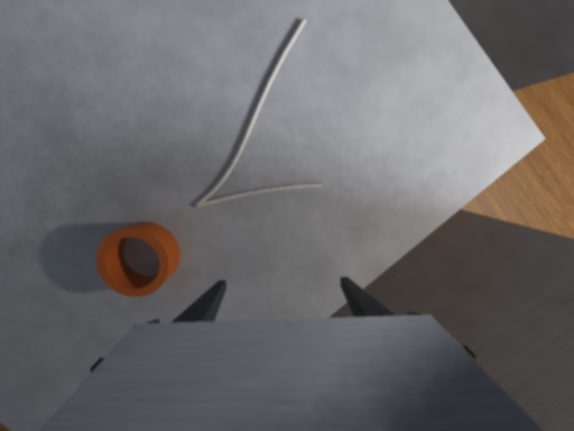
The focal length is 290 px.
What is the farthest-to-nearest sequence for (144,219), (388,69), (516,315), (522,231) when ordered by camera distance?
(522,231) → (516,315) → (144,219) → (388,69)

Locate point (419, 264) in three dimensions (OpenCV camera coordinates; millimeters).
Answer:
(395, 145, 873)

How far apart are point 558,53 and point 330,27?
0.486 m

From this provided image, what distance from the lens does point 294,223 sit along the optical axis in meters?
0.457

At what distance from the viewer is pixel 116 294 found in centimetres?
47.2

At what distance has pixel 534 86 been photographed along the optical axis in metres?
1.193

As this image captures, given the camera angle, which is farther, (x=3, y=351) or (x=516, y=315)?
(x=516, y=315)

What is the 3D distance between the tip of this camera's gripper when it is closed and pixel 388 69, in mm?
381

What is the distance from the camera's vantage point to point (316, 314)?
48.5 centimetres

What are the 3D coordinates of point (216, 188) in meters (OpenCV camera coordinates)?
(-0.105, -0.041, 0.438)

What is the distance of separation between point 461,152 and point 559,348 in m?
0.340

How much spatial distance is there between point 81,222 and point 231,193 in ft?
0.772

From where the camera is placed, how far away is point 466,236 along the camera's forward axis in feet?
2.685

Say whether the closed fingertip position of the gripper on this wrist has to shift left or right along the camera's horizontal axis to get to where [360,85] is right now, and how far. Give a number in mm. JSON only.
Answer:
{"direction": "right", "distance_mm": 108}

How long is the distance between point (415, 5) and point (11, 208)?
657mm

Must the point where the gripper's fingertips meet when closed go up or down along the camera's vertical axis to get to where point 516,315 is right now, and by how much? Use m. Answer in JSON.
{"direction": "down", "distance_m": 0.146}

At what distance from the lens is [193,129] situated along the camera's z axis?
429 mm

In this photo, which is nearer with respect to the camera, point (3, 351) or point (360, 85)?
point (360, 85)

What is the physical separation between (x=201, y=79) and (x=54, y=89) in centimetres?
20.8

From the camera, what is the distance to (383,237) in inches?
18.26

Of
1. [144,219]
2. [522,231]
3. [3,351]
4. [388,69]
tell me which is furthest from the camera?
[522,231]

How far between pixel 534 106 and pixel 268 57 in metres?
1.329

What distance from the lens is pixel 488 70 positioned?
0.423m

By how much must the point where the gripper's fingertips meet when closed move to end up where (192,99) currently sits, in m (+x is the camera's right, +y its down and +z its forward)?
(-0.134, -0.206, 0.251)

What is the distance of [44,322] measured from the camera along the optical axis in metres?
0.478

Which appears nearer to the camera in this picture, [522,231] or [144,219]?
[144,219]

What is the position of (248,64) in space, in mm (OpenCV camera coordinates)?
(-55, -213, 415)
